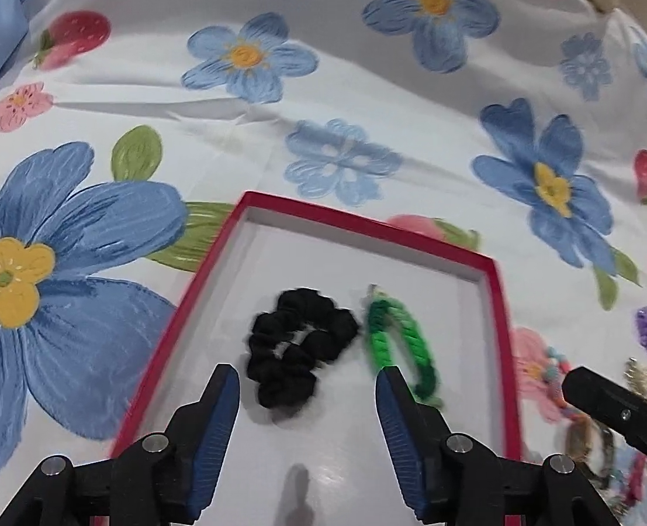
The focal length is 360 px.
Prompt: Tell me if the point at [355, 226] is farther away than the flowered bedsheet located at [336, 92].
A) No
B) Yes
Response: A)

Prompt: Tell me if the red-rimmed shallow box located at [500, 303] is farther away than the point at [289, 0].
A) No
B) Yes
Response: A)

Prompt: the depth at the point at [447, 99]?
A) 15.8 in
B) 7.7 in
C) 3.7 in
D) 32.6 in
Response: A)

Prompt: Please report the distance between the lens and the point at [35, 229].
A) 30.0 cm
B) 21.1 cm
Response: B)

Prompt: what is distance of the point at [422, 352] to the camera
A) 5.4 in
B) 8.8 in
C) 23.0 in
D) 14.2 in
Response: B)

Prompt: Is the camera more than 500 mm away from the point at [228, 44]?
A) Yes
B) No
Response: B)

